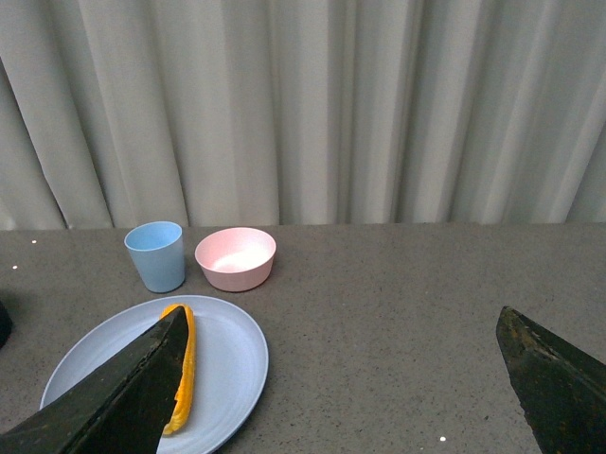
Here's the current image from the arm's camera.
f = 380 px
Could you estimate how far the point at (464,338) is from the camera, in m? 0.455 m
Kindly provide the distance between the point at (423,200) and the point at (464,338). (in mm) 315 mm
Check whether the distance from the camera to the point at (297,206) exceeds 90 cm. no
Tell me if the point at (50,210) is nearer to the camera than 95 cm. yes
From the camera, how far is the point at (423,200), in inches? 27.8 in
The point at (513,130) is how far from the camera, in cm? 61.7 cm
